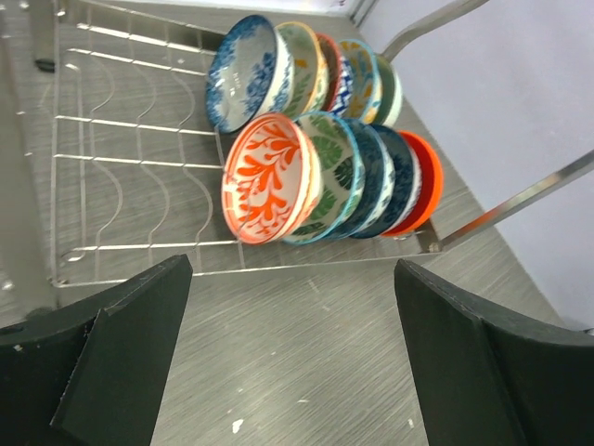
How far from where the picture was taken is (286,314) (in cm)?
36.5

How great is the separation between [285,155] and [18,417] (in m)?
0.309

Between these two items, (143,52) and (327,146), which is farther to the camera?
(143,52)

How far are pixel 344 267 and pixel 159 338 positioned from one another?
323mm

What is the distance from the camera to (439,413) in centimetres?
10.4

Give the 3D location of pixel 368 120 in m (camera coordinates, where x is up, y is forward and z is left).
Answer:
(0.114, 0.395, -0.077)

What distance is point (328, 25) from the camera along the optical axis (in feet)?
2.169

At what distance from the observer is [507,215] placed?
0.348 meters

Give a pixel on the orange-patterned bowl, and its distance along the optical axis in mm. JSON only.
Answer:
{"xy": [269, 177], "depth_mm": 365}

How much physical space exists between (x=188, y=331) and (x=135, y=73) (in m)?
0.303

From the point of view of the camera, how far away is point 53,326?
0.250ft

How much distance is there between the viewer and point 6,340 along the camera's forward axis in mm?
63

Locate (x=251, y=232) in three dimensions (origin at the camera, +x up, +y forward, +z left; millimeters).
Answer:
(-7, 335, 43)

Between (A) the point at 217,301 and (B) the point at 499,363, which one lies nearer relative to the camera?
(B) the point at 499,363

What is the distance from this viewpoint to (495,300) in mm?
515

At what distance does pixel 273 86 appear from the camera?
0.323m

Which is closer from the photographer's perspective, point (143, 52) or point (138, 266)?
point (138, 266)

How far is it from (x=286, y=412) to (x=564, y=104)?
1.901 feet
